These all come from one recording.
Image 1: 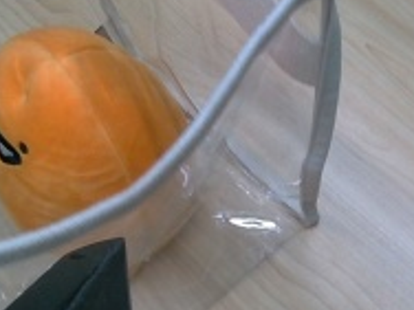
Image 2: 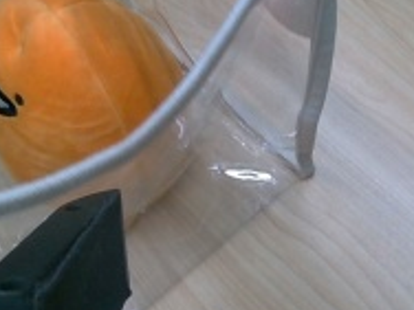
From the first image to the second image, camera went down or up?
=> down
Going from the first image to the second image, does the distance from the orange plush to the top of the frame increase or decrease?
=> decrease
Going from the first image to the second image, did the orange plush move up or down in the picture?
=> up
